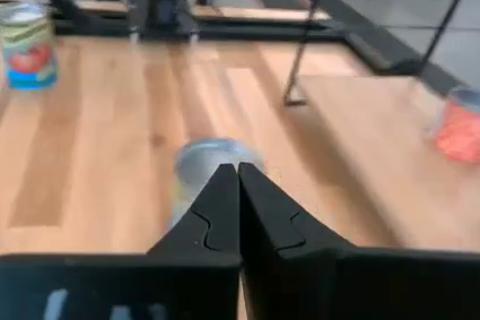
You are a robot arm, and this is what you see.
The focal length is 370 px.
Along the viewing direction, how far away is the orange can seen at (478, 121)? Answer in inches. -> In camera coordinates, the orange can seen at (478, 121) has a depth of 14.6 inches.
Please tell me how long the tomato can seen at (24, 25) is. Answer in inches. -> In real life, the tomato can seen at (24, 25) is about 4.4 inches long.
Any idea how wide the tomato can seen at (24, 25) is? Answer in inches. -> To fit around the tomato can seen at (24, 25), the fingers should spread 2.6 inches.
